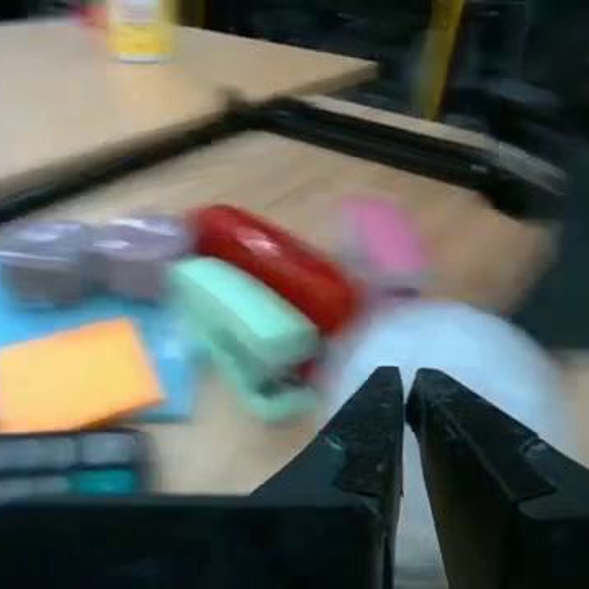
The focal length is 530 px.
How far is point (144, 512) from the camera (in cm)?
3.5
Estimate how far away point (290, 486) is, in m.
0.061
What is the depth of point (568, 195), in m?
0.163
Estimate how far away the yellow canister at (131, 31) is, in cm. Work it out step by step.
Actual size ≈ 10.2 cm
Edge pixels: (108, 31), (174, 31)
Size in the image = 174 - 108 = 66 px
Distance from the camera = focal length * actual size / size in the image = 530 * 10.2 / 66 = 81.9 cm
